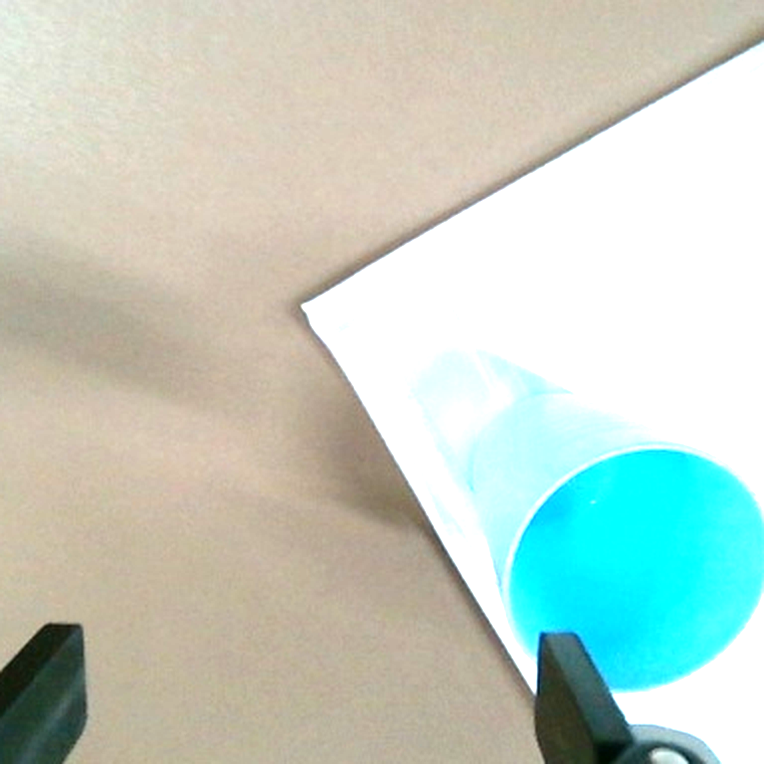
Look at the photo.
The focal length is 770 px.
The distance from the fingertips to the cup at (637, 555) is 13 centimetres.
